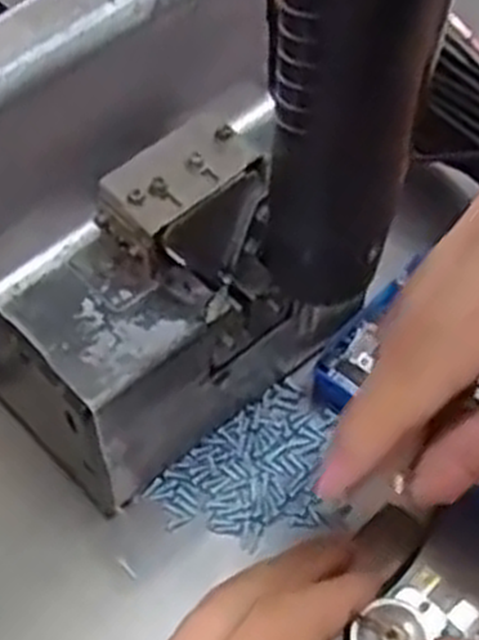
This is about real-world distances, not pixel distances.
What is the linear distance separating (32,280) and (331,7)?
137mm

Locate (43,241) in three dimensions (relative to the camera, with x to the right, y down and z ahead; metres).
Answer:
(-0.061, -0.024, 0.302)

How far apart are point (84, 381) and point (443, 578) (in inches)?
5.01

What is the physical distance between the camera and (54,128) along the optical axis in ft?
0.920

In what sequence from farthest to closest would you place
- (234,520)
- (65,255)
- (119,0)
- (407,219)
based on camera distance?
(407,219) → (234,520) → (65,255) → (119,0)

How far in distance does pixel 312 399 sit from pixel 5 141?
0.517 ft

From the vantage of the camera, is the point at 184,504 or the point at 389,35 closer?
the point at 389,35

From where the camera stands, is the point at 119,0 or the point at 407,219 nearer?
the point at 119,0

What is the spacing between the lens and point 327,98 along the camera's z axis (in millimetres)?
223

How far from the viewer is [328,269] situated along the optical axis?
27.5 centimetres

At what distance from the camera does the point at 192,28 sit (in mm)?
294

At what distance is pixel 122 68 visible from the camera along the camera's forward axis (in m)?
0.287

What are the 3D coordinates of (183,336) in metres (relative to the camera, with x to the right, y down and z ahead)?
(-0.017, 0.005, 0.289)

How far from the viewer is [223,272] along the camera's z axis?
305mm

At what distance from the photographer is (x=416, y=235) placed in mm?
430

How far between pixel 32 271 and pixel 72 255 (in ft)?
0.044

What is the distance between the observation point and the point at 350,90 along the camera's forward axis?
222mm

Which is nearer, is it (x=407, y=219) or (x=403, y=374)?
(x=403, y=374)

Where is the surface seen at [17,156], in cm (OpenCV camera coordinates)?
(-6.2, -4.6, 27.5)

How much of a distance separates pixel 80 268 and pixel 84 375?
0.038 meters

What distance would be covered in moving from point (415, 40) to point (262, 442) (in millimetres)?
178

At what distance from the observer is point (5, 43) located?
0.861 feet

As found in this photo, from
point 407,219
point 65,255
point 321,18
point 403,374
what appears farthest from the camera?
point 407,219
